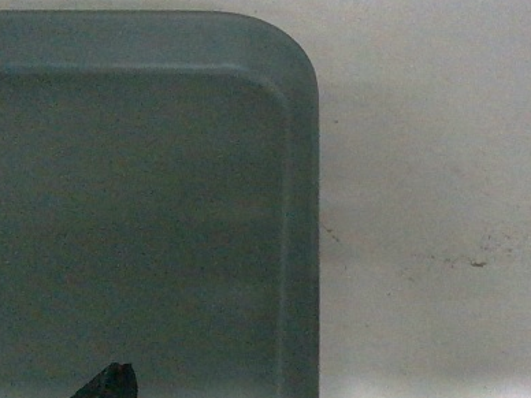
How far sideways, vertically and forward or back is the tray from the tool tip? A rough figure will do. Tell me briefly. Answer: 7 centimeters to the left, 1 centimeter up and 7 centimeters forward.
